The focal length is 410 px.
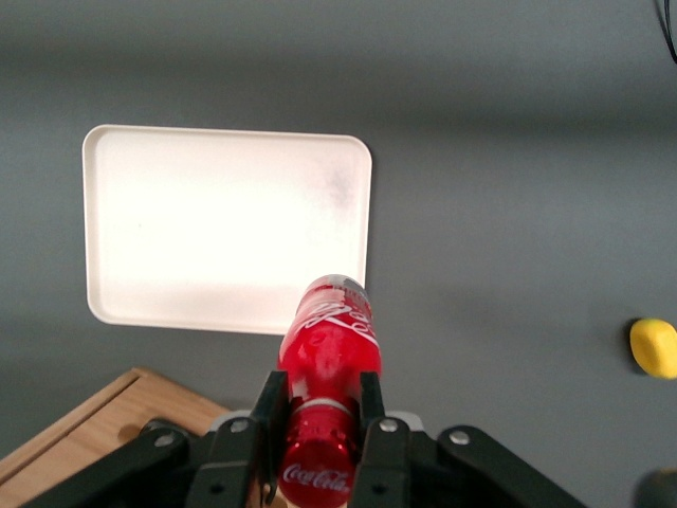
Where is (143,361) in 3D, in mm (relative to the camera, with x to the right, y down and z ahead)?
(-285, 152, 576)

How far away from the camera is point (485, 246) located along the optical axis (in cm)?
54.1

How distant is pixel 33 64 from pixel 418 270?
56.9 cm

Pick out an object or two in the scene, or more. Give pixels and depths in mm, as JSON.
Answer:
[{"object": "tray", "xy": [227, 227], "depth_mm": 546}]

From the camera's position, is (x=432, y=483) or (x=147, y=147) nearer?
(x=432, y=483)

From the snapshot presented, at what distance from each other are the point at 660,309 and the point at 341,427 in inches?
23.66

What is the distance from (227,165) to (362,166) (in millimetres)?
176

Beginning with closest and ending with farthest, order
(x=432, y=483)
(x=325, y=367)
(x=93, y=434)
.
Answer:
(x=432, y=483)
(x=325, y=367)
(x=93, y=434)

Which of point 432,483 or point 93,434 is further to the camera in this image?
point 93,434

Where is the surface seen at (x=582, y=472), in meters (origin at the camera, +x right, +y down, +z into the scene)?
(0.345, 0.316, 0.584)

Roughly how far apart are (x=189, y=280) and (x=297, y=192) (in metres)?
0.192

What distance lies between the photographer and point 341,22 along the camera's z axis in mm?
508

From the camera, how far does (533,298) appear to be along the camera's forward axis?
1.803 ft

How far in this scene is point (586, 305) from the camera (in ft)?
1.801

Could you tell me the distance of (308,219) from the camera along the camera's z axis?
54.2cm

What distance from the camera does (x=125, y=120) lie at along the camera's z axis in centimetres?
53.0

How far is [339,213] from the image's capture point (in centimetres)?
54.0

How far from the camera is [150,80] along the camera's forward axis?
522 millimetres
